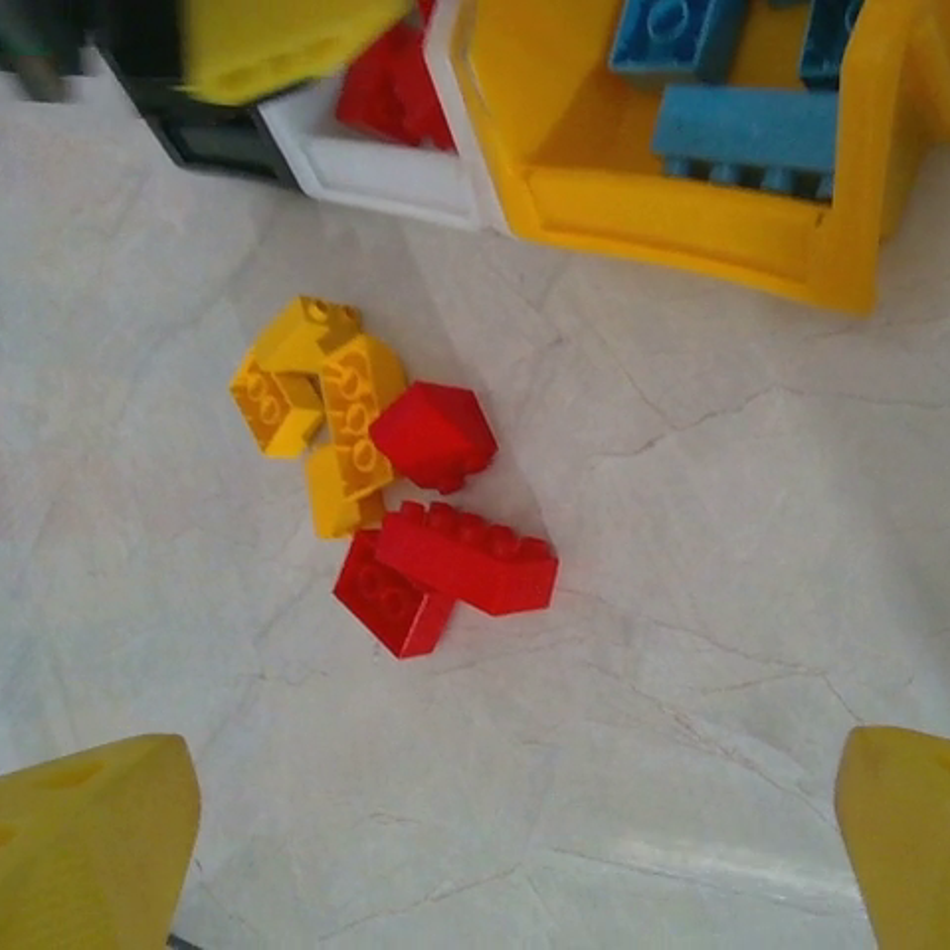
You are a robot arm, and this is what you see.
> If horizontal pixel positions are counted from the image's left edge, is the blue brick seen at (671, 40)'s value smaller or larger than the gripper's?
larger
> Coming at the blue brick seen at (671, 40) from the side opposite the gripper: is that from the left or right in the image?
right
